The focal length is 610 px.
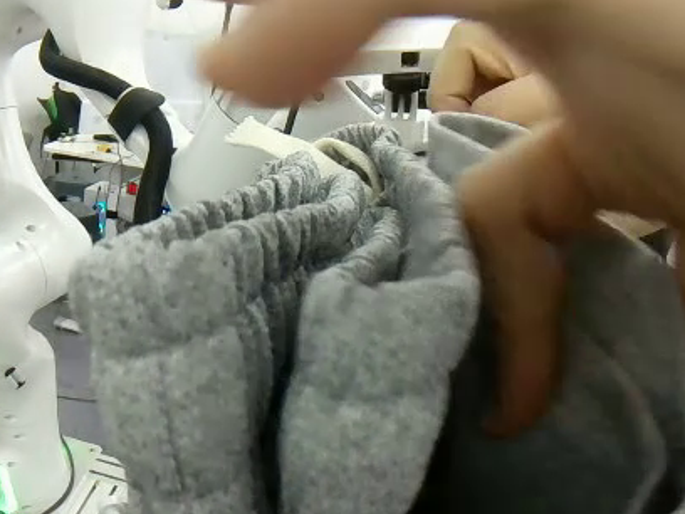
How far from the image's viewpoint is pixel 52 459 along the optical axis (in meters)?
0.745

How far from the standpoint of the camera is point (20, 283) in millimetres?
625

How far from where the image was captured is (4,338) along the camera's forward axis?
0.620 m

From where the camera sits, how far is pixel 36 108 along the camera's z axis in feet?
10.835

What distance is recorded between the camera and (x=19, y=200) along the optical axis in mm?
672
